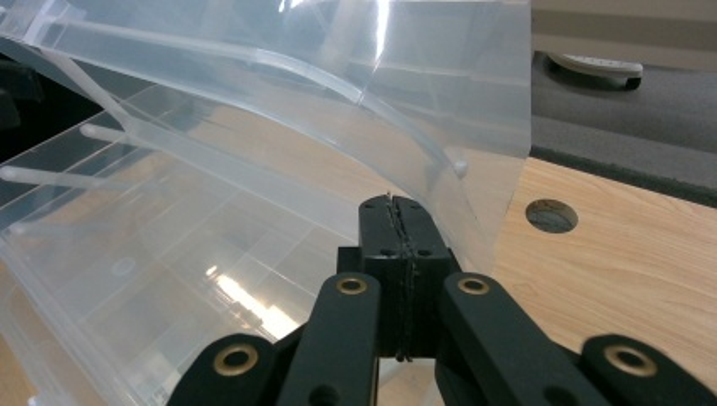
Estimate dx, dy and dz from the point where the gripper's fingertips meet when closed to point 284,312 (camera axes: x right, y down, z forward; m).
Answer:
(-0.072, 0.089, 0.210)

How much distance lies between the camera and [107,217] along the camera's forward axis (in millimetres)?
452

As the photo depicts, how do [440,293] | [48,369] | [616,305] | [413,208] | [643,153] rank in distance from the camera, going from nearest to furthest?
[440,293], [413,208], [616,305], [48,369], [643,153]

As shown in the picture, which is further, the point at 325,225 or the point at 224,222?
the point at 224,222

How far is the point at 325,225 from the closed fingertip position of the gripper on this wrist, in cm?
25.9

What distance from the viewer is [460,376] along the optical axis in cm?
7.1

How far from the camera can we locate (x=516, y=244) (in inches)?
14.24

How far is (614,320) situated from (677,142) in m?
1.393

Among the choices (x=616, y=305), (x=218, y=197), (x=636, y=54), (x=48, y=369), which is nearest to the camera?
(x=616, y=305)

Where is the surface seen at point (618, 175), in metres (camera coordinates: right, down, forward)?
(0.872, -0.092, 1.221)

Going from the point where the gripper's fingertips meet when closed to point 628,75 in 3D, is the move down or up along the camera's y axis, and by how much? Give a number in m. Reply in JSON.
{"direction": "up", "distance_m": 0.550}

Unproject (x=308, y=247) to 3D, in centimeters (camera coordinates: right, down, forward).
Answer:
(-4.8, 4.4, 35.8)

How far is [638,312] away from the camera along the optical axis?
0.296 metres

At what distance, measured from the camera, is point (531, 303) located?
0.314 m

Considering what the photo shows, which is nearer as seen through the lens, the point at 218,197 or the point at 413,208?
the point at 413,208

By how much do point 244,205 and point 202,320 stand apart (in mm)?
132

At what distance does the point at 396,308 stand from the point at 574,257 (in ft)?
1.052

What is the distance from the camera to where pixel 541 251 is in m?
0.352

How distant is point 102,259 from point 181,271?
0.364 feet

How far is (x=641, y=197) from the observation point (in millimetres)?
382

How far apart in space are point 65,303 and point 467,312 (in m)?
0.457

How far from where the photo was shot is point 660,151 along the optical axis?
4.186 feet

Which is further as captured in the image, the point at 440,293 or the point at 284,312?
the point at 284,312

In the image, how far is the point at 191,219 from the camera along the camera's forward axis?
421 mm

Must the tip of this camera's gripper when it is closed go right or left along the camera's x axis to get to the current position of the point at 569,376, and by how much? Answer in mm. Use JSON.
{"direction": "right", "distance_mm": 21}

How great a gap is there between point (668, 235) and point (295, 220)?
1.181 feet

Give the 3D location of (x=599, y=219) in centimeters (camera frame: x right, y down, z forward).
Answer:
(24.5, 1.7, 37.0)
